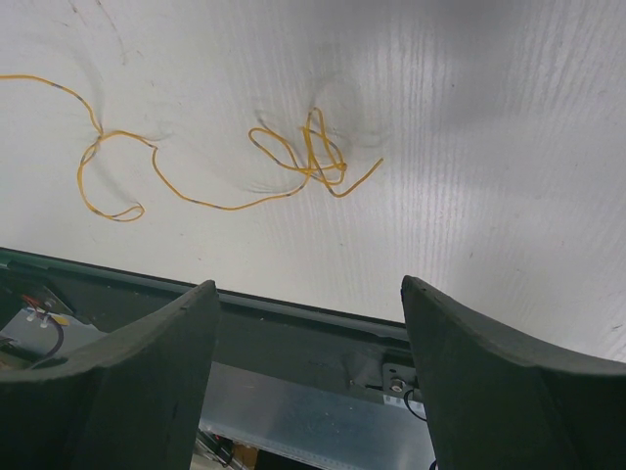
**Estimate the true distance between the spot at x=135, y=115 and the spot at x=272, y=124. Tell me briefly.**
Straight line: 8.8cm.

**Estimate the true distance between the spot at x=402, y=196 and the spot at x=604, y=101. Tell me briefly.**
Straight line: 9.4cm.

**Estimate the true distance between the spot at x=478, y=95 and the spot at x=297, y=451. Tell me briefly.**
Straight line: 74.8cm.

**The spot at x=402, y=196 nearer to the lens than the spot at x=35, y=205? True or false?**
true

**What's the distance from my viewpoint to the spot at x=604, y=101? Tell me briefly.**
Close to 14.5cm.

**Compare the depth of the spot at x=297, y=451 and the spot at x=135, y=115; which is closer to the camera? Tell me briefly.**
Looks like the spot at x=135, y=115.

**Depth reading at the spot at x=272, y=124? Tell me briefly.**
20.0cm, roughly.

